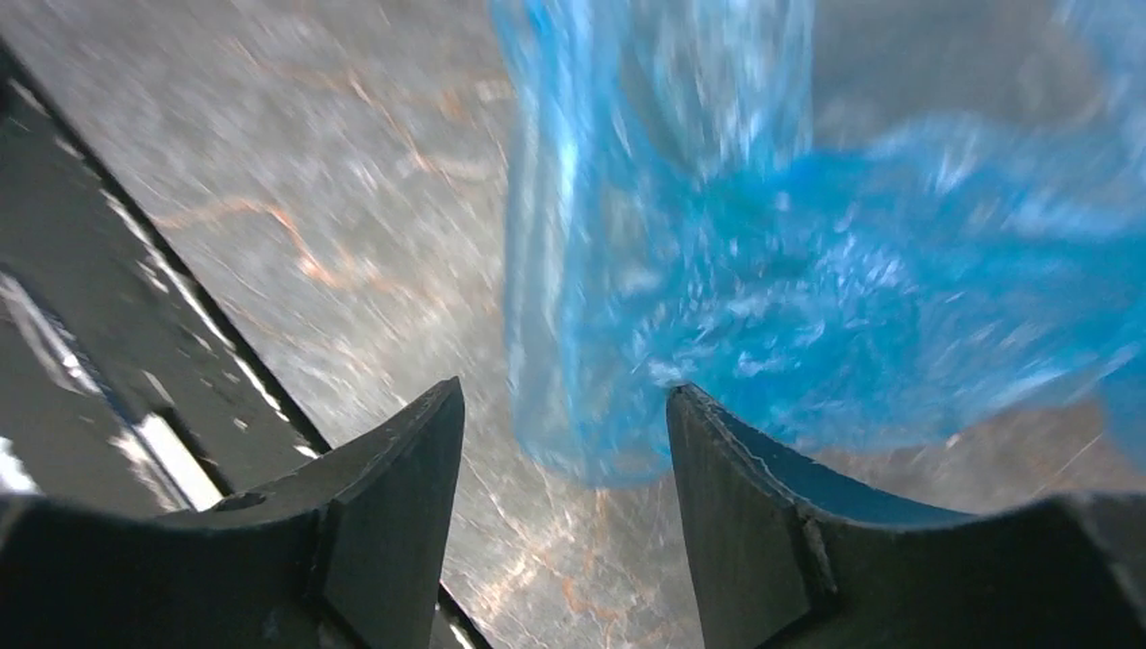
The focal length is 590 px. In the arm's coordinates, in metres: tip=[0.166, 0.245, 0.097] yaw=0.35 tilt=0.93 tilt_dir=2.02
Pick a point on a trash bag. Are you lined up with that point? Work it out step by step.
Trash bag: at (825, 203)
Where the gripper would land if lowered vertically: (592, 376)
Offset right in the picture ≈ 0.088 m
Offset up in the picture ≈ 0.067 m
Picture right, in the arm's axes = (cos(yaw), sin(yaw)) = (cos(0.35), sin(0.35)) = (0.939, 0.343)
Picture up, in the arm's axes = (-sin(yaw), cos(yaw)) = (-0.343, 0.939)
Move = offset right * picture right + offset up * picture up = 0.088 * (0.939, 0.343) + 0.067 * (-0.343, 0.939) = (0.060, 0.093) m
Target = tip + move = (0.166, 0.245) + (0.060, 0.093) = (0.226, 0.338) m
Distance to move = sqrt(0.060^2 + 0.093^2) = 0.111 m
Lined up (within 0.02 m)? 0.111 >= 0.02, so no
